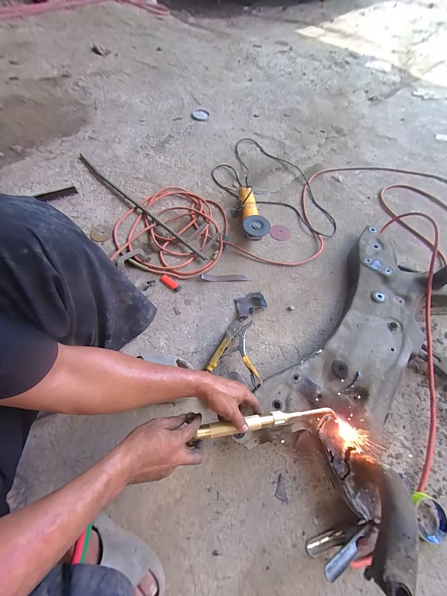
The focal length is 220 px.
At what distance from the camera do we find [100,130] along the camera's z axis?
97.1 centimetres

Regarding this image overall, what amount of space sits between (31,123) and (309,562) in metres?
1.637

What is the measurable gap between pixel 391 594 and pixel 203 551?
344 millimetres

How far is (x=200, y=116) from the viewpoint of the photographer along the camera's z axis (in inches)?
43.16

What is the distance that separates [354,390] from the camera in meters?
0.569

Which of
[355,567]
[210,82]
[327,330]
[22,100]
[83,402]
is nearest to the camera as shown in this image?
[83,402]

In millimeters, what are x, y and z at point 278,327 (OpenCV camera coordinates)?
(175, 95, 711)

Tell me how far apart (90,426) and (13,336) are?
44.9cm

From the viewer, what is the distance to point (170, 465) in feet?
1.165

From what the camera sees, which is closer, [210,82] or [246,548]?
[246,548]

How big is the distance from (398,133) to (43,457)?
2.131 metres

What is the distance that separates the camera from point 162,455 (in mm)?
351

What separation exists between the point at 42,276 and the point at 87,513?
299 mm

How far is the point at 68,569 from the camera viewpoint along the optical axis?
1.138 feet

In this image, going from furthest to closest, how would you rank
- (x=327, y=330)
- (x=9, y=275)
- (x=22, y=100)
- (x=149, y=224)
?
1. (x=22, y=100)
2. (x=149, y=224)
3. (x=327, y=330)
4. (x=9, y=275)

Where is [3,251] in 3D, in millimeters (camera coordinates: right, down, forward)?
(-220, -46, 222)

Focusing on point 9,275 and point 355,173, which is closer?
point 9,275

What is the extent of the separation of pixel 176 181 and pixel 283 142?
0.632 meters

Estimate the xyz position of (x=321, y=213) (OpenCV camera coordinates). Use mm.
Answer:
(430, -371, 978)

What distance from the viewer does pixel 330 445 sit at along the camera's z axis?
1.690ft

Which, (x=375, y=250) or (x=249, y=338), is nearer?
(x=249, y=338)

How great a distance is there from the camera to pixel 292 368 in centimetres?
57.6

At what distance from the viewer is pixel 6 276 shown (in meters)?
0.233
